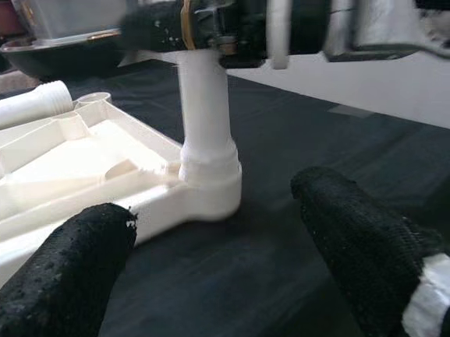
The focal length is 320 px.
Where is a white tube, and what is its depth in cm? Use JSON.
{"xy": [50, 99], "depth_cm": 39.6}
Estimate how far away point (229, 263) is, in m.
0.21
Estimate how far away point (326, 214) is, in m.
0.08
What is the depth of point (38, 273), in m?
0.06
